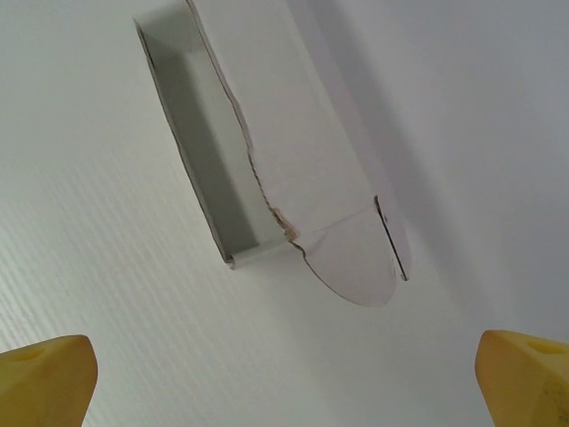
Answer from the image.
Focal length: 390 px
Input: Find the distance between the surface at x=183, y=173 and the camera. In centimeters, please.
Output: Looks like 24.2 centimeters.
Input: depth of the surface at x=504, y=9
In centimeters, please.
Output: Estimated at 30.4 centimeters.
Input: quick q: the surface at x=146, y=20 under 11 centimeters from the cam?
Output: nope
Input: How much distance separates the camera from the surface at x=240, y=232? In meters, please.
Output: It's 0.242 meters away.
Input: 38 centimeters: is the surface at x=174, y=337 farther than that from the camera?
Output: nope
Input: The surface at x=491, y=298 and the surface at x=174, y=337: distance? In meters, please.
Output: The distance is about 0.210 meters.
